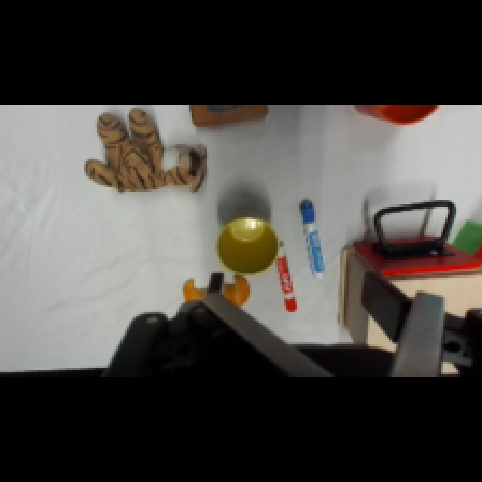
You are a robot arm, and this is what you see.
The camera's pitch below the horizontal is 69 degrees.
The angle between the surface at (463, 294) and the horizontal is 3 degrees.
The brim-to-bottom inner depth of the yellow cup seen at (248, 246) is 0.066 metres.
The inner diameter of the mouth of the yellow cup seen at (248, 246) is 0.067 metres.
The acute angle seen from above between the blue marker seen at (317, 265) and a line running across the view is 74 degrees.
